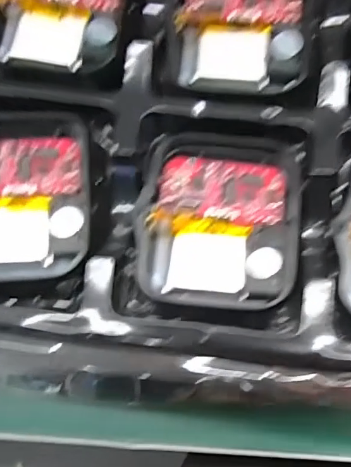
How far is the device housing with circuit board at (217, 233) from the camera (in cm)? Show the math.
Endpoints: (218, 136), (218, 309)
Actual size ≈ 4.2 cm
Size in the image = 309 - 136 = 173 px
Focal length ≈ 460 px
Depth = focal length * actual size / size in the image = 460 * 4.2 / 173 = 11.2 cm
